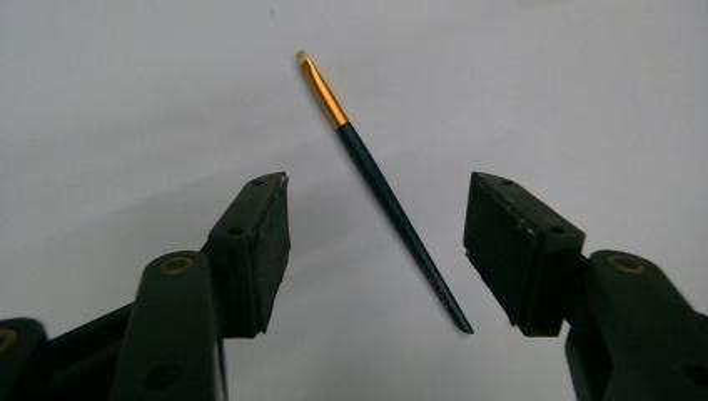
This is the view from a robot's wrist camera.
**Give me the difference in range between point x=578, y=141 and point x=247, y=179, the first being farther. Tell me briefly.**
Depth difference is 4.0 cm.

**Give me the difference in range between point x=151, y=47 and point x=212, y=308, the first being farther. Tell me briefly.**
Depth difference is 9.6 cm.

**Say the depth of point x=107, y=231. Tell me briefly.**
Depth: 14.1 cm.

